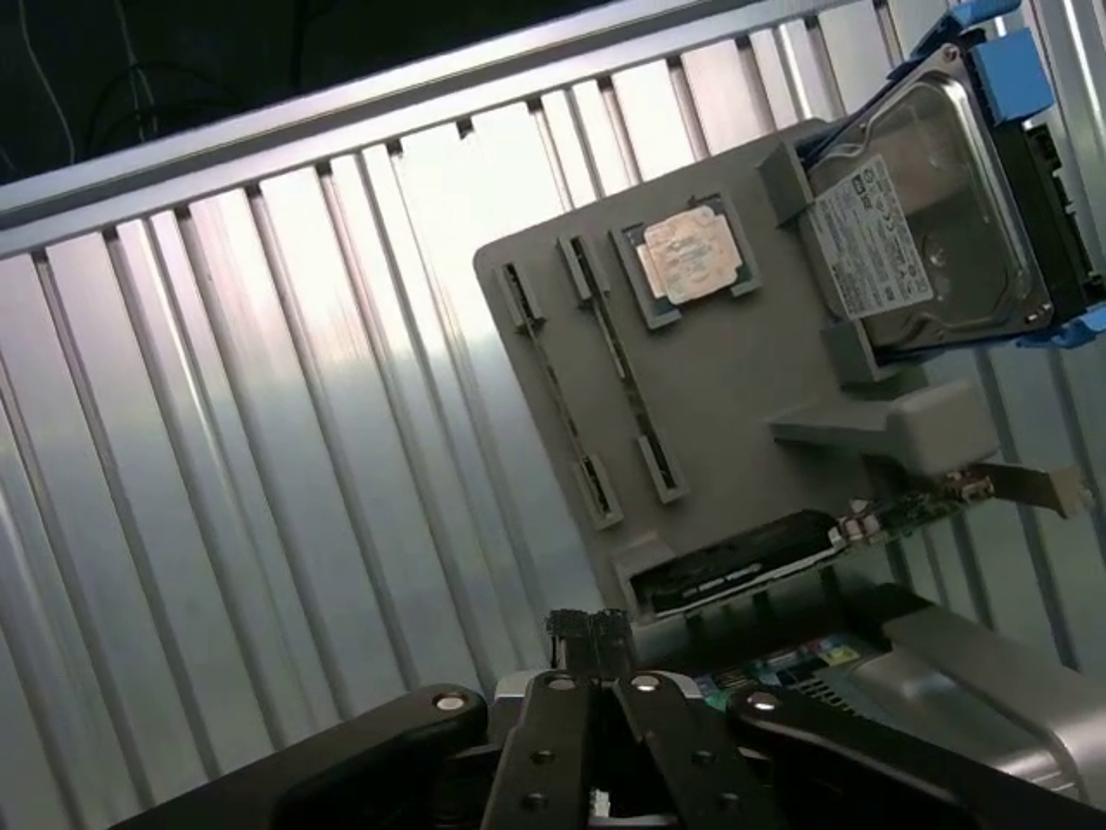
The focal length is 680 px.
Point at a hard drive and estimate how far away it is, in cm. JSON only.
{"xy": [920, 232], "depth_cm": 26.2}
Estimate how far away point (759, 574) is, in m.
0.294
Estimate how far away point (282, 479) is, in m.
0.369
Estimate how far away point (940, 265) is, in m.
0.259
